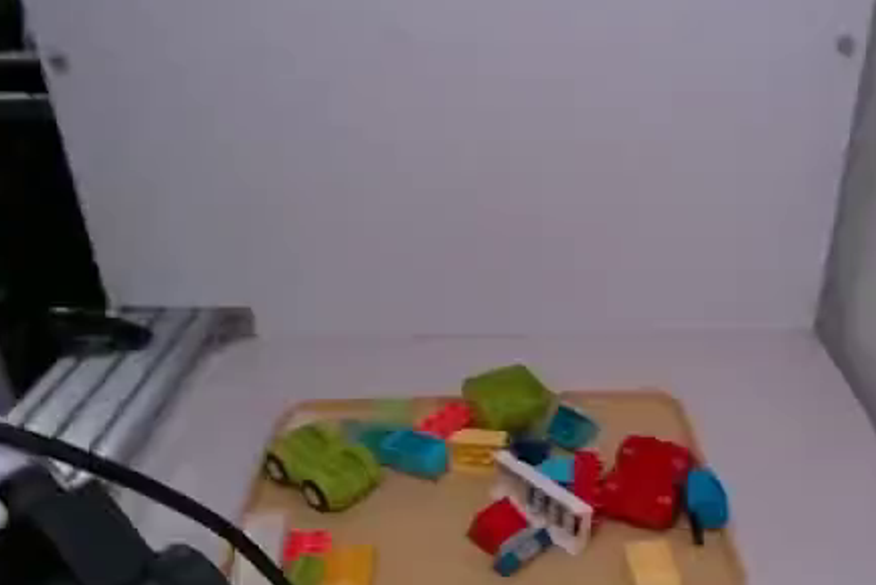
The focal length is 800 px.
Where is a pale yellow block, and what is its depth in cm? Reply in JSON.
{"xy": [472, 450], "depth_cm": 67.5}
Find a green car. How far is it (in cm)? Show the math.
Pixel: (336, 470)
Edge pixels: (304, 494), (341, 438)
Span in pixels = √((341 − 304)² + (494 − 438)²) = 67 px
Physical span ≈ 5.6 cm
Distance from the camera = focal length × physical span / span in pixels = 800 × 5.6 / 67 = 66.9 cm
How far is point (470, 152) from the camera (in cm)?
79.1
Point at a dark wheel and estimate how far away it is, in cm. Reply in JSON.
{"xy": [274, 466], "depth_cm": 66.5}
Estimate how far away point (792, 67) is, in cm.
75.0
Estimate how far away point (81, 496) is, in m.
0.172
